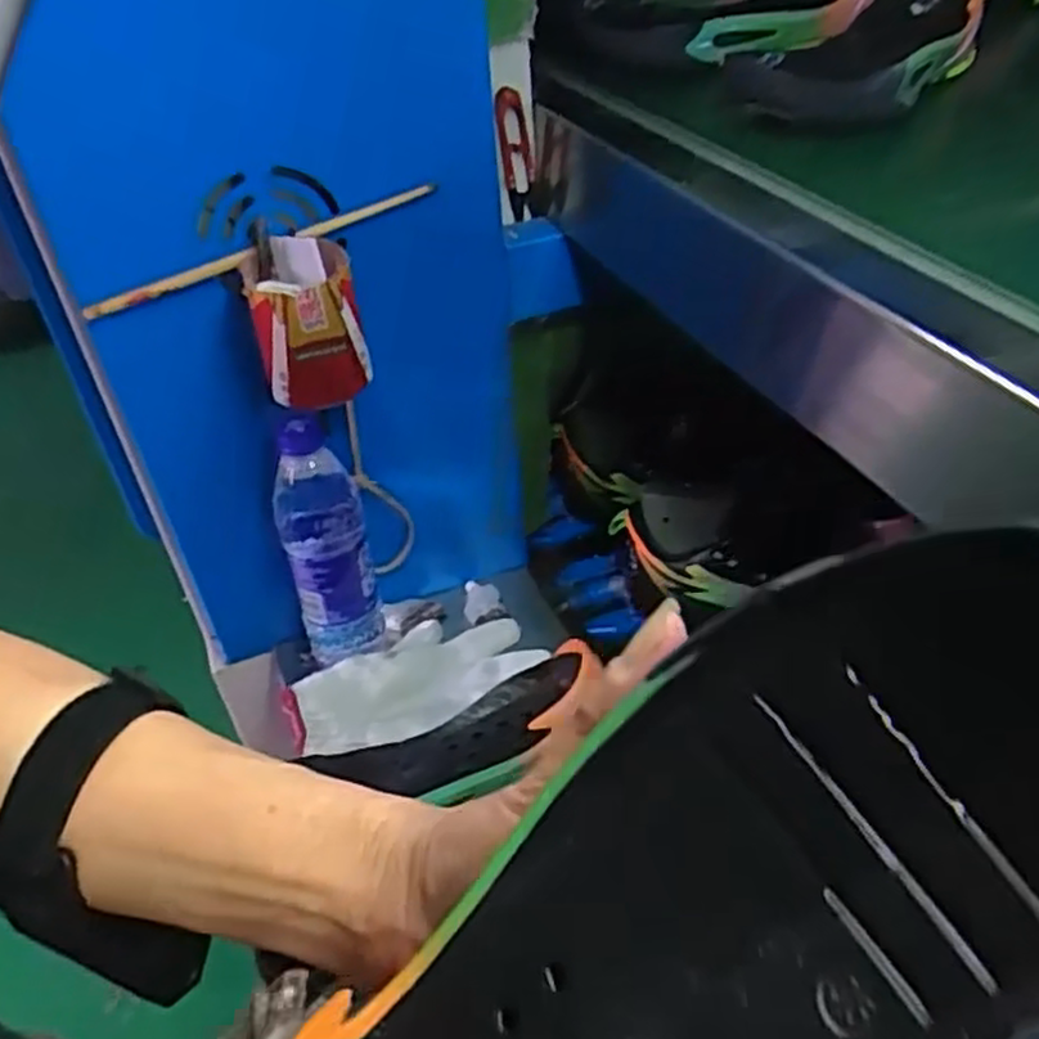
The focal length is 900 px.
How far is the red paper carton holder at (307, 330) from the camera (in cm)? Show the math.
Opposite edges: (287, 235), (326, 409)
Real size: about 11.3 cm
Size in the image = sqrt((326 - 287)^2 + (409 - 235)^2) = 178 px
Depth = focal length * real size / size in the image = 900 * 11.3 / 178 = 57.1 cm
